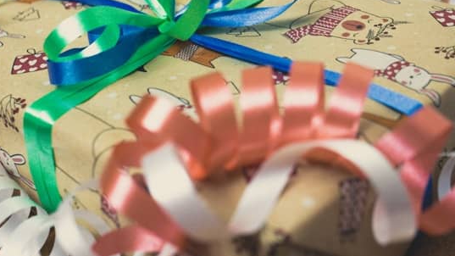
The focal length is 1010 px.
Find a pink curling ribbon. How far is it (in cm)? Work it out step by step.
Position in the image: (274, 158)
Endpoints: (115, 205), (451, 124)
Size in the image = √((451 − 115)² + (205 − 124)²) = 346 px
Real size ≈ 11.0 cm
Depth = focal length × real size / size in the image = 1010 × 11.0 / 346 = 32.1 cm
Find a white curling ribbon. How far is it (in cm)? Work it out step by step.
Position in the image: (271, 190)
Endpoints: (149, 190), (406, 190)
Size in the image = 406 − 149 = 257 px
Real size ≈ 7.8 cm
Depth = focal length × real size / size in the image = 1010 × 7.8 / 257 = 30.7 cm
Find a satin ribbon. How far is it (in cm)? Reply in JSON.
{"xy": [138, 36], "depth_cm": 38.8}
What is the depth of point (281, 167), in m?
0.312
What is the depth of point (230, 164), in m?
0.324
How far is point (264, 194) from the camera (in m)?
0.307
